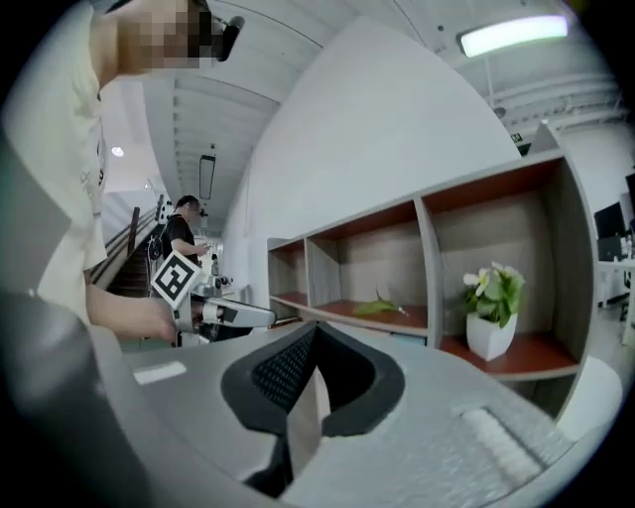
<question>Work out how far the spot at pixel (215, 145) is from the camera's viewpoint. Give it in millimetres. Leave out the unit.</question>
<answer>1607</answer>
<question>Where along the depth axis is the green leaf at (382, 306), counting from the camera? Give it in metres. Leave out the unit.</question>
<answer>0.298</answer>
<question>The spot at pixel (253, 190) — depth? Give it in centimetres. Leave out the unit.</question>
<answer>152.6</answer>
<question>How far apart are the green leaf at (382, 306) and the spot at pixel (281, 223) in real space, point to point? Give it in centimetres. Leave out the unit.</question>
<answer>75.4</answer>
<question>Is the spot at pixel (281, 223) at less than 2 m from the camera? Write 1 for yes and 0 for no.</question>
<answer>1</answer>
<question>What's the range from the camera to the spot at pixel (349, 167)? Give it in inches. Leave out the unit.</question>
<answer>19.4</answer>
